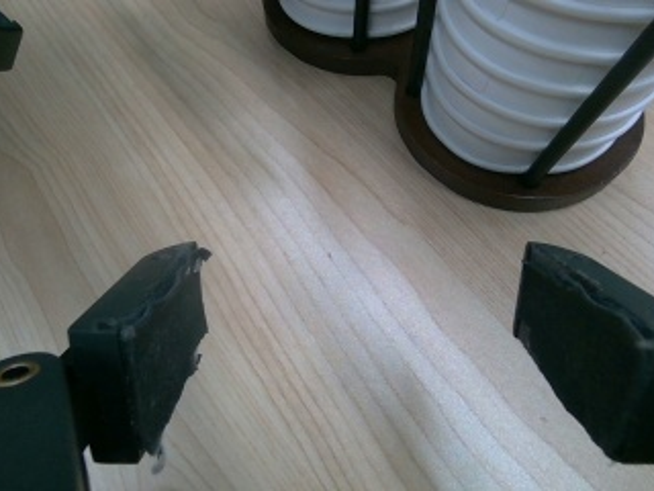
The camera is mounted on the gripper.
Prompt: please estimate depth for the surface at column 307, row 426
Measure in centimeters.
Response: 15.3

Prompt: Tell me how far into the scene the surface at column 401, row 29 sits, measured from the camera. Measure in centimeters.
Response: 21.2

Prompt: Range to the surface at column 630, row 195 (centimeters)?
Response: 18.9

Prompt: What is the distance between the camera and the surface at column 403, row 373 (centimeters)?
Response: 16.0

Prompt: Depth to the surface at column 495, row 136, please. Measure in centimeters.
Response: 16.5

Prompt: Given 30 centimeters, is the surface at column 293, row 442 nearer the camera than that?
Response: yes

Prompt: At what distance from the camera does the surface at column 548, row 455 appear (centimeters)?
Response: 14.7

